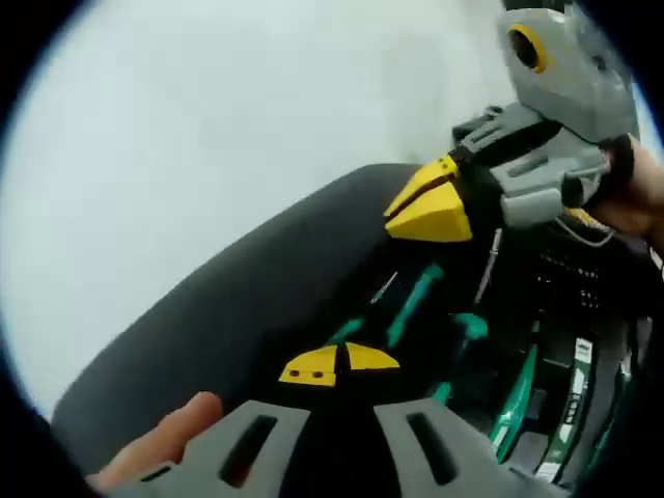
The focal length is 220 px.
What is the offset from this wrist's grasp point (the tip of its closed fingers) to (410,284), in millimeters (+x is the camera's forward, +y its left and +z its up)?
(22, -54, 25)

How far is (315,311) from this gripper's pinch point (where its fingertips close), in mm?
31

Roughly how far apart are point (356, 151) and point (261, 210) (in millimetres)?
268

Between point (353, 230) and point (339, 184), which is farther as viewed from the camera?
point (339, 184)

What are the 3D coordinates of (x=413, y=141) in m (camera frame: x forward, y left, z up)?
(0.637, -0.255, 0.356)

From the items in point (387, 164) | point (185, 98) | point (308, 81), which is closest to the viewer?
point (185, 98)

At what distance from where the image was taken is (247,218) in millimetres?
361

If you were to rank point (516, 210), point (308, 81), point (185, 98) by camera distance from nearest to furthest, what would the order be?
point (516, 210) → point (185, 98) → point (308, 81)

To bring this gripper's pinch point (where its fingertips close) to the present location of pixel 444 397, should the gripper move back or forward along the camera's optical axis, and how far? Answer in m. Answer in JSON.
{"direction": "back", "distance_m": 0.047}

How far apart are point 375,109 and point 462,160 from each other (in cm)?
48.9

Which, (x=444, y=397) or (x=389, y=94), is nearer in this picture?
(x=444, y=397)

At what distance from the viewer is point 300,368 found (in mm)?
82

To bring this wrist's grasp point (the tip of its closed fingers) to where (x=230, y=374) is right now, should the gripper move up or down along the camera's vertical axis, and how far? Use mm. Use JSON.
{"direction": "down", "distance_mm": 36}

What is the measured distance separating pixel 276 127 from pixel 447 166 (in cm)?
33.1

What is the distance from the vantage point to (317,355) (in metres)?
0.094

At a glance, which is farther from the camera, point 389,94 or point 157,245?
point 389,94

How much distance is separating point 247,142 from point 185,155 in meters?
0.108

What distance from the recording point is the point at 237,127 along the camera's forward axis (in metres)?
0.292

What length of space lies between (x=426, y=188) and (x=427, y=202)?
0.065 feet

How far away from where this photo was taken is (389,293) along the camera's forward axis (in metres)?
0.146

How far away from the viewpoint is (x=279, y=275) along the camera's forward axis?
0.676 ft

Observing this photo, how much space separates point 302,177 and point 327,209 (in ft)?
0.443

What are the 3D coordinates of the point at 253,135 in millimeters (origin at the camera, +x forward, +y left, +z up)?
(318, 140, 192)

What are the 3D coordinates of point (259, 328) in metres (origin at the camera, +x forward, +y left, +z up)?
(0.152, 0.058, -0.060)

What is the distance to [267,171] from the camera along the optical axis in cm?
35.9

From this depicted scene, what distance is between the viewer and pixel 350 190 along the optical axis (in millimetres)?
365

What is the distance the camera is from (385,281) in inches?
6.15
